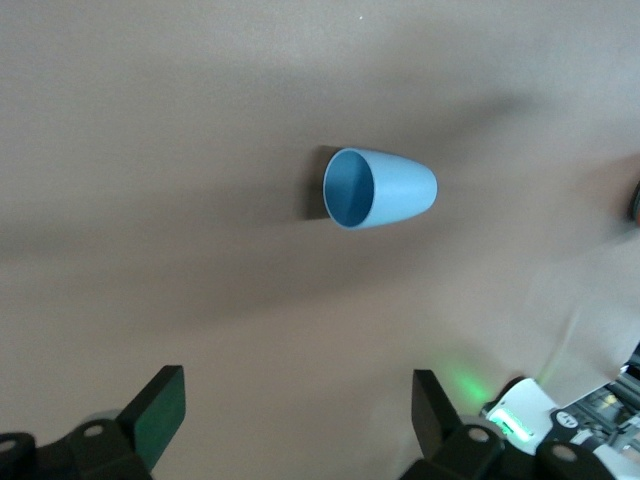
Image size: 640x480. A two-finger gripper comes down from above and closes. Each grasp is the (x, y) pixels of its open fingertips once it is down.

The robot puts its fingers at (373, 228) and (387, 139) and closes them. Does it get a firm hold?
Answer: Yes

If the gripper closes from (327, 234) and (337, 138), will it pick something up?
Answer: No

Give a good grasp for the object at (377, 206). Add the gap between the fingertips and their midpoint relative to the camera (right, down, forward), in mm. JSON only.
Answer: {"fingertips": [[386, 225], [400, 142]], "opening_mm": 87, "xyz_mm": [70, -59, 391]}

